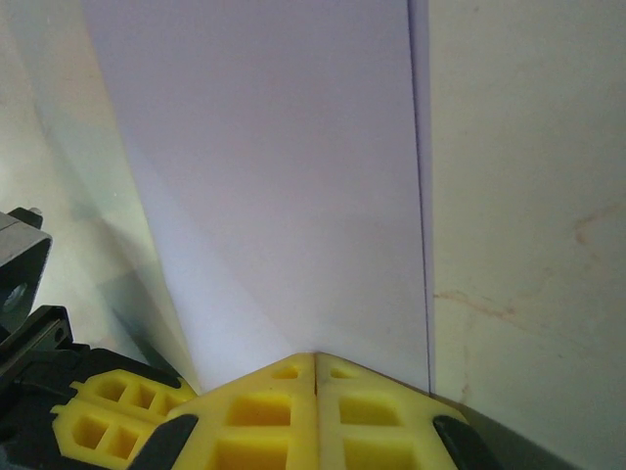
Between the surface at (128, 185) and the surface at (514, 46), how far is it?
around 127 mm
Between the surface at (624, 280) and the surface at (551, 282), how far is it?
around 8 mm
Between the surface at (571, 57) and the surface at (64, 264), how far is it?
around 279 mm
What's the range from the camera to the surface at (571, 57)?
around 43 mm
